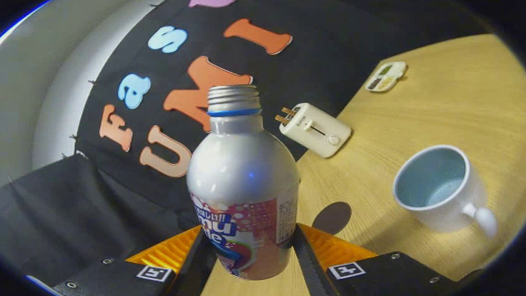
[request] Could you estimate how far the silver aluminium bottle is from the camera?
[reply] roughly 9.8 centimeters
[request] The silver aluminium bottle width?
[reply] roughly 6.2 centimeters
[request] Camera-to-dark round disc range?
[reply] roughly 34.0 centimeters
